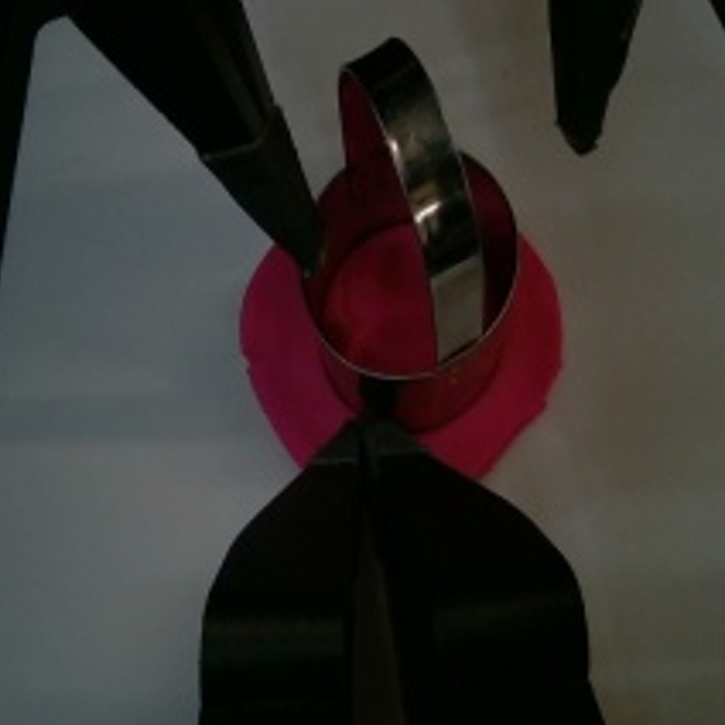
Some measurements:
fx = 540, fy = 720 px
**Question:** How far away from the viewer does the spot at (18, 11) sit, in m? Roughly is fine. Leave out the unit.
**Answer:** 0.25

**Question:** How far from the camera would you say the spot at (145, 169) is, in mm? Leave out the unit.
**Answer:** 208

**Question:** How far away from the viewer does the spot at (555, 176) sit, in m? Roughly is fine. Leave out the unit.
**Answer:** 0.18

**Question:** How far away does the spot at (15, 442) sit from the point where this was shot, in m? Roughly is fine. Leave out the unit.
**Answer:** 0.17

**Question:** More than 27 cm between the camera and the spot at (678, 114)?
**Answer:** nope

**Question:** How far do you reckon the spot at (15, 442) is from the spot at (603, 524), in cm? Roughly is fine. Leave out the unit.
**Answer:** 18

